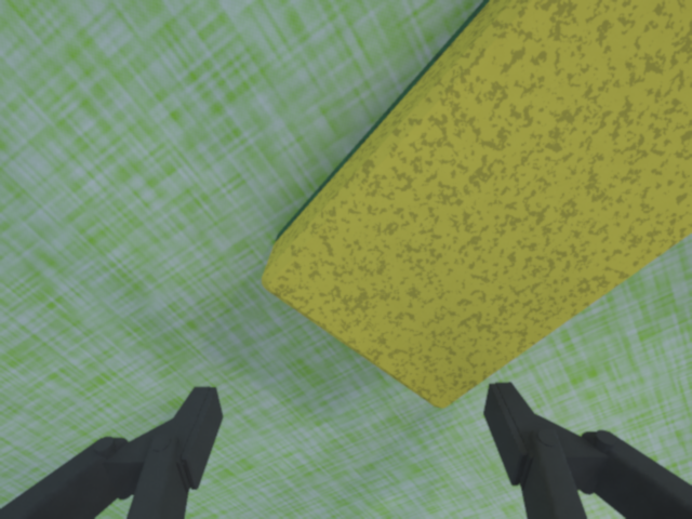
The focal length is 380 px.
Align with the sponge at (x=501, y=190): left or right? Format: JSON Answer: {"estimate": "right"}
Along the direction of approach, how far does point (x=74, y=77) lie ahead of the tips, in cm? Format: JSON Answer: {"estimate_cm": 1.0}
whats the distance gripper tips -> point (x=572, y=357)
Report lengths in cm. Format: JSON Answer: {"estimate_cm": 7.8}
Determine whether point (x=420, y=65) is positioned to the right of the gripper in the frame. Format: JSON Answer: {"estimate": true}
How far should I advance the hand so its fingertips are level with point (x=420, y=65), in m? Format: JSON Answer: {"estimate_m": 0.011}
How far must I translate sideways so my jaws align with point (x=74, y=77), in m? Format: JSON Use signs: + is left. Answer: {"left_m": 0.067}
